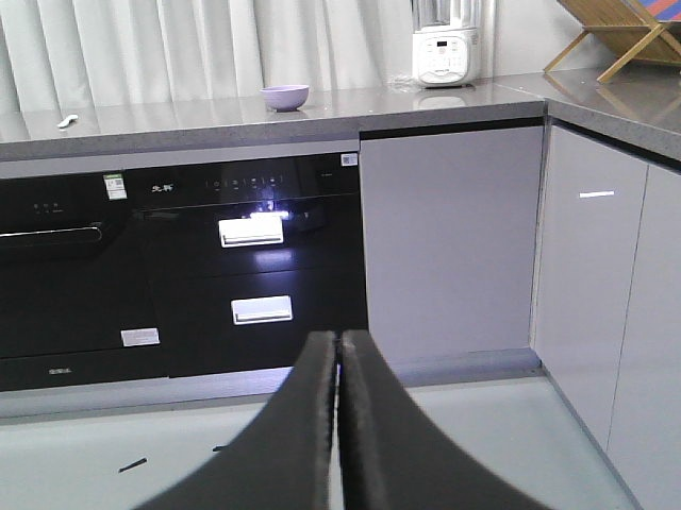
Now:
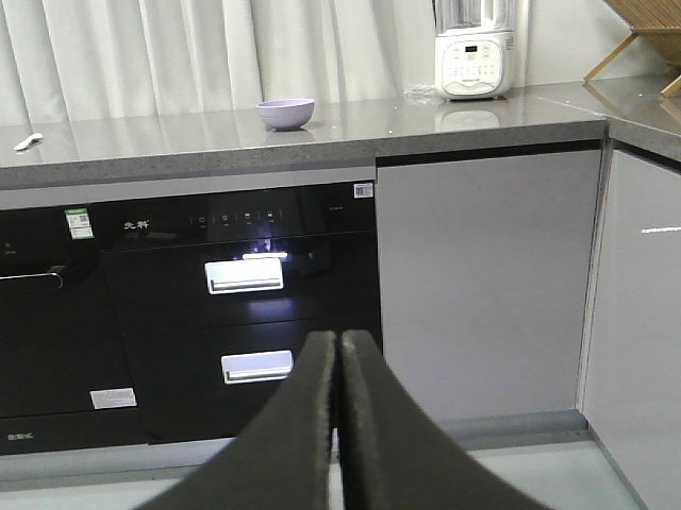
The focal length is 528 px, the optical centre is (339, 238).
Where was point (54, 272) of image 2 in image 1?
[95, 226]
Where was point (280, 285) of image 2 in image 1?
[281, 239]
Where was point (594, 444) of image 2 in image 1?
[546, 379]
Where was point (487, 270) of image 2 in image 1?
[452, 227]
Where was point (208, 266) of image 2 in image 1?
[221, 223]
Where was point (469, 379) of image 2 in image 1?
[439, 322]
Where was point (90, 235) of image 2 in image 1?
[124, 196]
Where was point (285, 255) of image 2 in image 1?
[286, 214]
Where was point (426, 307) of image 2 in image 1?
[402, 259]
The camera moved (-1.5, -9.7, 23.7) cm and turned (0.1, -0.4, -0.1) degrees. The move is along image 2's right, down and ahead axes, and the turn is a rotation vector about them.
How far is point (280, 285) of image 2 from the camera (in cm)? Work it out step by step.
Match in image 1: (281, 239)
Lens distortion: small
With the camera's turn undone = (281, 239) rotated by (-0.1, 0.4, 0.1) degrees = (285, 240)
Disparity in y = 240 - 285 = -45 px
Pixels from centre = 240 - 238 = 2 px
Depth = (focal length * move down - pixels from centre * move ahead) / disparity = (528 * (-9.7) - 2 * 23.7) / (-45) = (-5121.6 - 47.4) / (-45) = -5169 / (-45) = 114.9 cm
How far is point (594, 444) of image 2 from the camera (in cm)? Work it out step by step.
Match in image 1: (546, 379)
Lens distortion: small
With the camera's turn undone = (546, 379) rotated by (-0.1, 0.4, 0.1) degrees = (550, 381)
Disparity in y = 381 - 444 = -63 px
Pixels from centre = 381 - 238 = 143 px
Depth = (focal length * move down - pixels from centre * move ahead) / disparity = (528 * (-9.7) - 143 * 23.7) / (-63) = (-5121.6 - 3389.1) / (-63) = -8510.7 / (-63) = 135.1 cm
